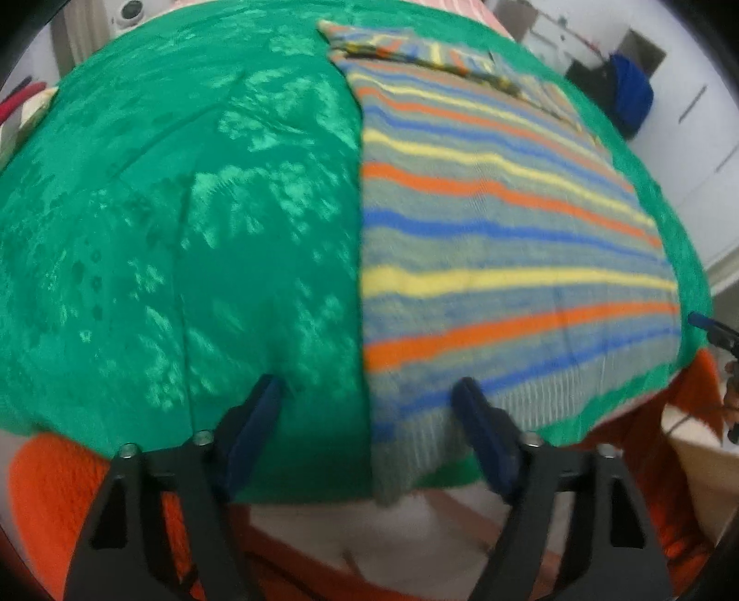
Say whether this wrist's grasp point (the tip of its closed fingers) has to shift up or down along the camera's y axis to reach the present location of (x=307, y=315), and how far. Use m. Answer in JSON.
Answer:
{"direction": "up", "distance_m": 0.031}

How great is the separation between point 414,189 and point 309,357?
3.55 inches

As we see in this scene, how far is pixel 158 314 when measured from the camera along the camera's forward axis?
9.8 cm

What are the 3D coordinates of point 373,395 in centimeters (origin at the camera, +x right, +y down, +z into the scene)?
(0.3, 3.4, 10.5)

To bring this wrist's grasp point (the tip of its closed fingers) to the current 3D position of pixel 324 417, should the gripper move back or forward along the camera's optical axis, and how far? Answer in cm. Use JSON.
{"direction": "back", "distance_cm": 2.6}

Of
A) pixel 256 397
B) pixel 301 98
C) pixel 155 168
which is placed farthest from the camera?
pixel 301 98

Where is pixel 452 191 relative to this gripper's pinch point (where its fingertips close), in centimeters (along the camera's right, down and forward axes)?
(4.5, -9.3, 0.1)

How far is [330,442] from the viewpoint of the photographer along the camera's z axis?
10.3cm

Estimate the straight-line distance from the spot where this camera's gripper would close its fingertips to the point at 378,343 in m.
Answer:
0.031

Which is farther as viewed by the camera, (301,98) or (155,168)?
(301,98)

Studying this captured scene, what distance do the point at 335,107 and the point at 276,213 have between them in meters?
0.090

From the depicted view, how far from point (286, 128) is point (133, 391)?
0.155 m

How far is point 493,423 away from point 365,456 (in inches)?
2.21

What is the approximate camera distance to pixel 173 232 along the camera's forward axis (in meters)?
0.103

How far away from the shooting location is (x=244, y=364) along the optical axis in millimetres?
103

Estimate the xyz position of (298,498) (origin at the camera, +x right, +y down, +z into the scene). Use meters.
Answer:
(-0.028, 0.080, 0.096)

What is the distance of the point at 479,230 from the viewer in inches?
5.03

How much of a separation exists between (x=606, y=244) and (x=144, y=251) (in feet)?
0.947

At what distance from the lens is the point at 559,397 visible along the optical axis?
0.116 meters

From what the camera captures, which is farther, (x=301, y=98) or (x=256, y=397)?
(x=301, y=98)

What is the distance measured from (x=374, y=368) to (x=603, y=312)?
0.494ft

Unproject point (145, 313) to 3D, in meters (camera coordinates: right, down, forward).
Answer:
(-0.097, 0.003, 0.097)

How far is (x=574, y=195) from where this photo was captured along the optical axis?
0.536ft

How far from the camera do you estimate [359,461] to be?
10.4 centimetres

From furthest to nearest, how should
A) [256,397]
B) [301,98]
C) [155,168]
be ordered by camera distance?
[301,98]
[155,168]
[256,397]

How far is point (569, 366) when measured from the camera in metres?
0.121
